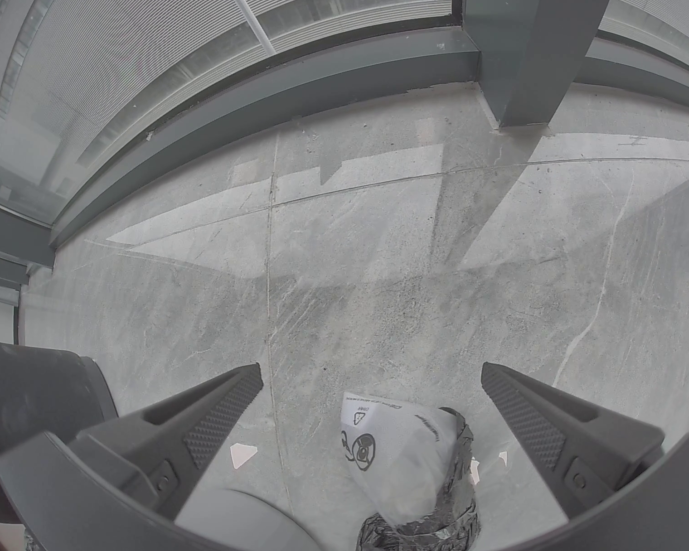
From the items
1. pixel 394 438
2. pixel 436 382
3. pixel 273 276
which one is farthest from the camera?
pixel 273 276

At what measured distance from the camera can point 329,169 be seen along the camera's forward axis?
17.95 inches

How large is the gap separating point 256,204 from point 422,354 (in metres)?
0.455

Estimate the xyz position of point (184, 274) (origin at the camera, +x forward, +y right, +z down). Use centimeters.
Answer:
(53.9, -40.9, 0.5)

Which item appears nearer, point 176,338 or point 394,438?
point 394,438

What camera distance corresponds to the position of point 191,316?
50.9cm

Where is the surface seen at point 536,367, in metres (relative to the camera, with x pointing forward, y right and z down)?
(0.286, 0.297, 0.154)

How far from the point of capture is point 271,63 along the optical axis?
47.3 centimetres

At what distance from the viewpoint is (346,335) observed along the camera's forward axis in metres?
0.391

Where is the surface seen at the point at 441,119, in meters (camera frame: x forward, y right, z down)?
(0.396, 0.200, -0.323)

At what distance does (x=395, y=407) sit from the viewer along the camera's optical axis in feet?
0.918

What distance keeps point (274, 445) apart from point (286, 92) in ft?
2.444

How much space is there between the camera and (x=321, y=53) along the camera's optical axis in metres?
0.426

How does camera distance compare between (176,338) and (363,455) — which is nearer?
(363,455)

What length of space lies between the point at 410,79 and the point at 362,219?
347mm

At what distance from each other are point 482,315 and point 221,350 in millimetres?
505

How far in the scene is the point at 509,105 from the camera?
293mm

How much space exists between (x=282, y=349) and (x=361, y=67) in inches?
23.15

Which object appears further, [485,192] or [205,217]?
[205,217]

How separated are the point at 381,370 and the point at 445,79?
617mm

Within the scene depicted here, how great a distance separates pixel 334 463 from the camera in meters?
0.362

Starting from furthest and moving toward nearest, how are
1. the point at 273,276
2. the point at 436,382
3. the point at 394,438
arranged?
the point at 273,276
the point at 436,382
the point at 394,438

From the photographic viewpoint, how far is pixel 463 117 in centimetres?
38.2
